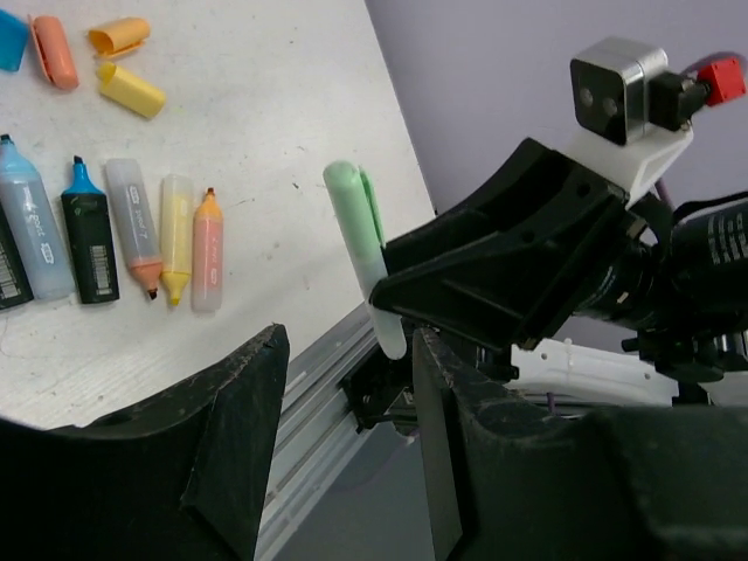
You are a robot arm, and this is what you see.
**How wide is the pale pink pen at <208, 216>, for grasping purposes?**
Looks like 2.3 centimetres.

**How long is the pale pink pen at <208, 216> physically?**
Around 10.3 centimetres, longest side.

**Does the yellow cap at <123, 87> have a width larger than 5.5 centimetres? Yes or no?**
No

